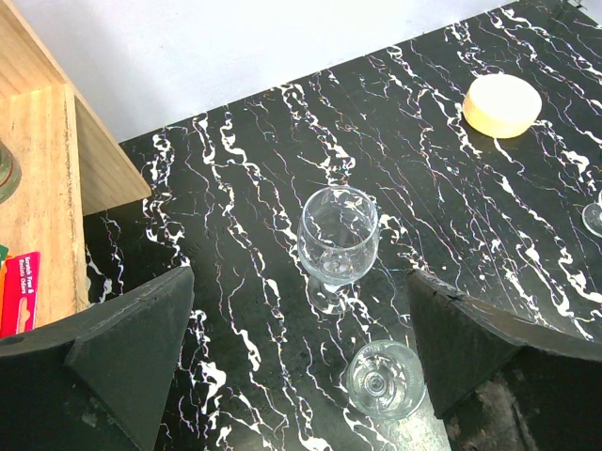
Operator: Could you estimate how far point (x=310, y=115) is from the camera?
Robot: 618 mm
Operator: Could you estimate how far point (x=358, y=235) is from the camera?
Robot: 331 mm
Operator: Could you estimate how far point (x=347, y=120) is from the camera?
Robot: 609 mm
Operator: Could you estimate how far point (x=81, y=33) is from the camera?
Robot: 449 mm
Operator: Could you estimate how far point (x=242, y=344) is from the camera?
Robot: 453 mm
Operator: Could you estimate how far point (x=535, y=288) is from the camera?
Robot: 468 mm
